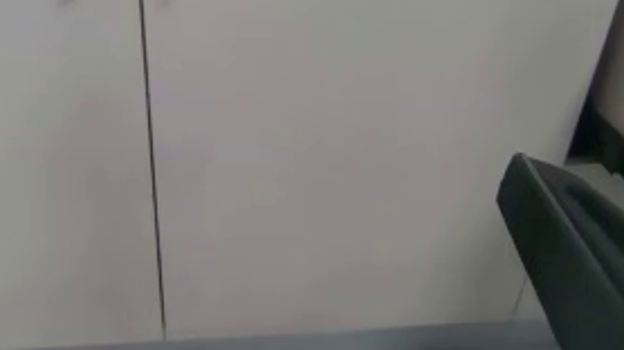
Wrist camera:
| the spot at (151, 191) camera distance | 72 cm |
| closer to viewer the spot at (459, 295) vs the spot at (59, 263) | the spot at (59, 263) |
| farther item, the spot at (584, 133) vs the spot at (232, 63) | the spot at (584, 133) |
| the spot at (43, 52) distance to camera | 61 cm |
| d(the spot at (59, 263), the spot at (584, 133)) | 56 cm |
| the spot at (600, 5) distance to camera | 71 cm |
